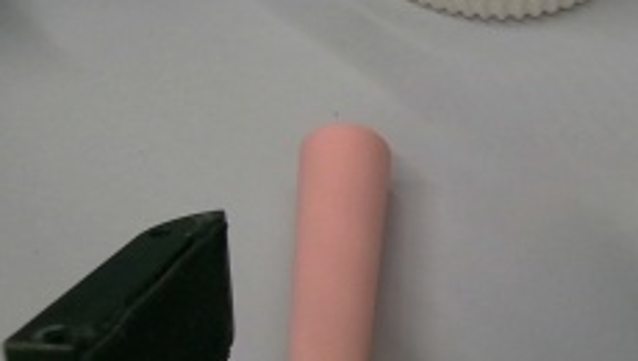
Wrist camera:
Please report the distance between the lens and the spot at pixel (117, 217).
a: 13.9 cm
b: 23.4 cm
b
For the log: distance between the spot at pixel (375, 120) and the handle at (339, 265)?
a: 8.0 cm
b: 14.7 cm
a
Work out how far the handle at (339, 265) is from the camera's viewpoint.
a: 9.1 cm
b: 5.0 cm
c: 16.7 cm
d: 30.8 cm
c
What depth would a depth sensor at the camera report for the spot at pixel (251, 281)?
a: 43.6 cm
b: 20.2 cm
c: 9.4 cm
b
Determine whether the spot at pixel (292, 48) is positioned farther from the camera than the spot at pixel (195, 206).
a: No
b: Yes
b
How far is the spot at pixel (209, 181) from me, looking through this camera?
a: 23.3 cm
b: 8.7 cm
c: 14.3 cm
d: 5.4 cm
a
Distance of the spot at pixel (375, 120) from the lens?
a: 23.1 cm
b: 10.9 cm
c: 104.3 cm
d: 49.1 cm
a
Guess how far the spot at pixel (509, 134) is from the lens.
a: 21.2 cm
b: 39.4 cm
c: 136.7 cm
d: 73.4 cm
a
